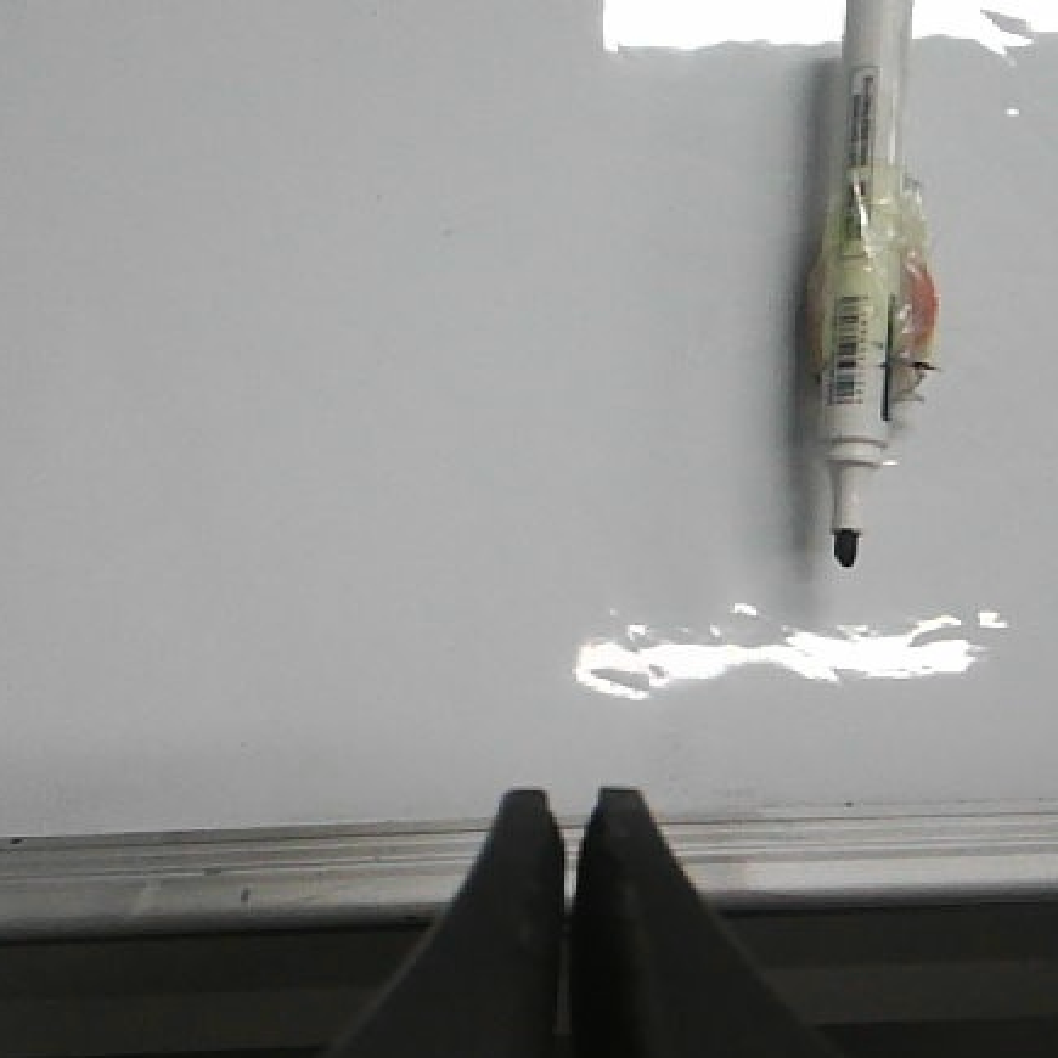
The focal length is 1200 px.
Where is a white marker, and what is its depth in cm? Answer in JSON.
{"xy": [859, 256], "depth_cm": 25.7}
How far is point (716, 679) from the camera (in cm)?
27.1
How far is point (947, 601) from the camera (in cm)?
27.4
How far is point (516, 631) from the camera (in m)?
0.271
